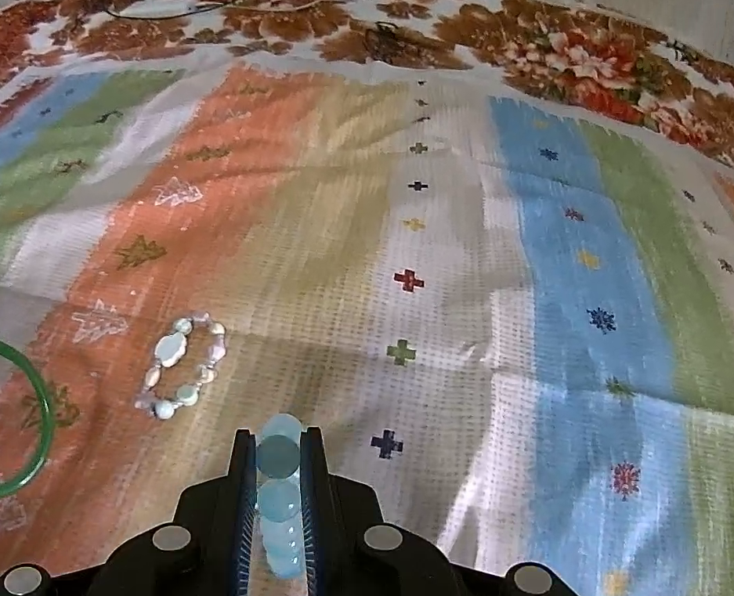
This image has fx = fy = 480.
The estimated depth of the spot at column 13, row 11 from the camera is 695 millimetres.
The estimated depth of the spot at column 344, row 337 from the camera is 278 millimetres.
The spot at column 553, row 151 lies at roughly 472 millimetres from the camera.
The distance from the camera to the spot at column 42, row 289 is 285 millimetres.
